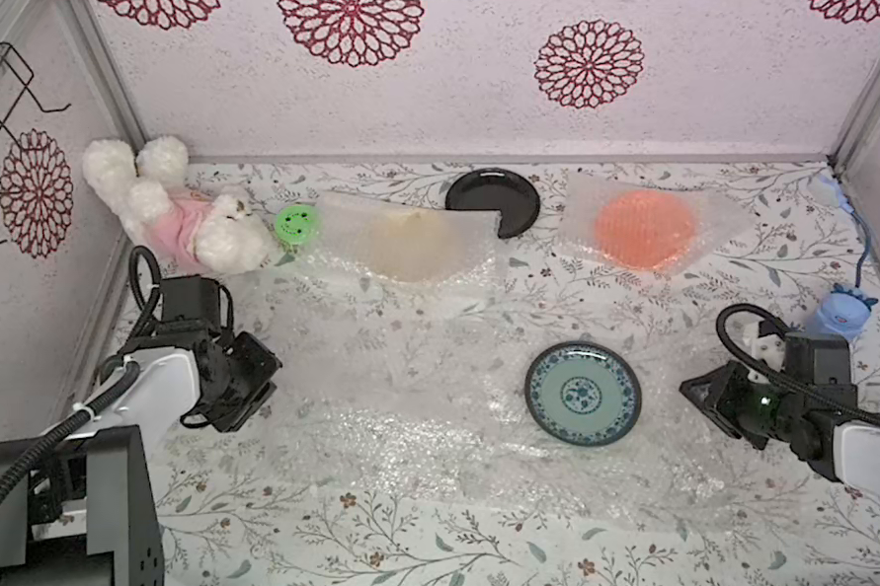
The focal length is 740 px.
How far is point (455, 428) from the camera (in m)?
0.908
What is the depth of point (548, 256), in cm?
111.3
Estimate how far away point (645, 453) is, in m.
0.908
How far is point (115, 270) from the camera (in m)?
1.151
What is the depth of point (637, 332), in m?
1.028
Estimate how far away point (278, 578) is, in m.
0.821
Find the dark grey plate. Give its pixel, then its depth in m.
(490, 187), 1.180 m
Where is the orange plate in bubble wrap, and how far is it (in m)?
(655, 223), 1.108 m
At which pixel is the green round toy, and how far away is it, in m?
(298, 224), 1.091 m
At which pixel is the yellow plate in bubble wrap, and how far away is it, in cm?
(401, 241), 110.0 cm
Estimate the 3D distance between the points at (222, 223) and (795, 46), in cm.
88.7
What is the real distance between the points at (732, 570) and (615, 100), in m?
0.702
